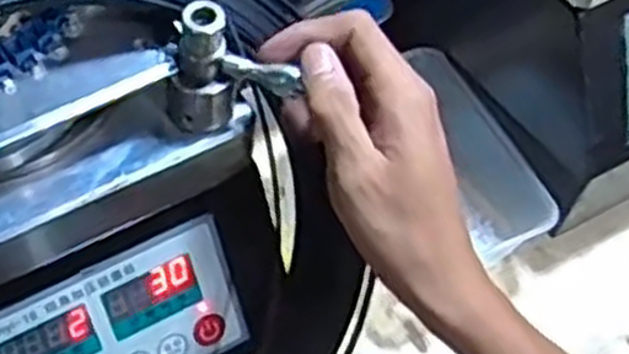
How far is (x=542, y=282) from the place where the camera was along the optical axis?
704 millimetres

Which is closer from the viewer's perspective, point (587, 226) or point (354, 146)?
point (354, 146)

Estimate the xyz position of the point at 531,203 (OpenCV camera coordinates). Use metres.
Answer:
(0.152, 0.020, 0.685)

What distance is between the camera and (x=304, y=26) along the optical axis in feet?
1.450

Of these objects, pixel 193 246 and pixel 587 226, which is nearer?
pixel 193 246

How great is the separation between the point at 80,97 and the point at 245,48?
0.081m

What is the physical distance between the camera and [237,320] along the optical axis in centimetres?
52.3

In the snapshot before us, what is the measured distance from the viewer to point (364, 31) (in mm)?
430

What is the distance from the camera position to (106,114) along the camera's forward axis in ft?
1.482

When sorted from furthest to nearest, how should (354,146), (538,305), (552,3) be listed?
(538,305) > (552,3) > (354,146)

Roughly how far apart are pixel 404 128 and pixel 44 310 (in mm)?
203

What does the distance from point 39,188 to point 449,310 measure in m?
0.199

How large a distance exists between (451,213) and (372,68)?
74 mm

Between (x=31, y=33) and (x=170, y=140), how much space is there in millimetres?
84

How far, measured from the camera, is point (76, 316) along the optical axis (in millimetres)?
476

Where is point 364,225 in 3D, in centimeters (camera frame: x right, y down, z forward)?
(2.1, 2.2, 41.7)

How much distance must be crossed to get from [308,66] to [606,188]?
401 mm

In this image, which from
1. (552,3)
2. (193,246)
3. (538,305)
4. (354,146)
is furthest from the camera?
(538,305)

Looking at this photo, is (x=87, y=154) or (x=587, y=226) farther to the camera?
(x=587, y=226)

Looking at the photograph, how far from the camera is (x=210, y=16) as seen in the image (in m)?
0.418

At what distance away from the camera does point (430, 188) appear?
420 millimetres

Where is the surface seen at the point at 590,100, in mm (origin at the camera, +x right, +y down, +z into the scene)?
(172, -48, 619)

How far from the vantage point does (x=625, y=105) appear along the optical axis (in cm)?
62.2
